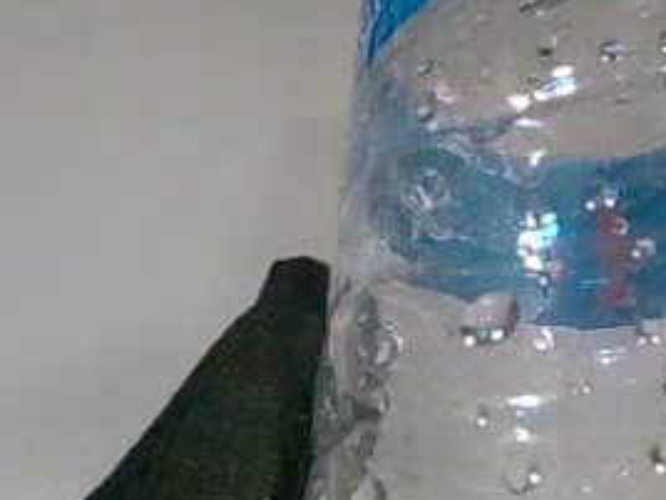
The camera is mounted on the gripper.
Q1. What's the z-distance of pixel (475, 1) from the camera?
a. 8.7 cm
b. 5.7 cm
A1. a.

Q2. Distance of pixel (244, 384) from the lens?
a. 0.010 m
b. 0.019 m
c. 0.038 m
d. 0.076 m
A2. d.

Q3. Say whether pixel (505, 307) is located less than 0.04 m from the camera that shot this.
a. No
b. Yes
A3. a.

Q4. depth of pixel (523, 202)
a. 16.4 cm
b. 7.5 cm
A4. b.

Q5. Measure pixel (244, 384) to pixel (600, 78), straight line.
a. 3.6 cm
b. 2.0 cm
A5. a.

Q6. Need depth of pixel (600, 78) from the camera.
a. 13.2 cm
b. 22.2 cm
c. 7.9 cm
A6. c.

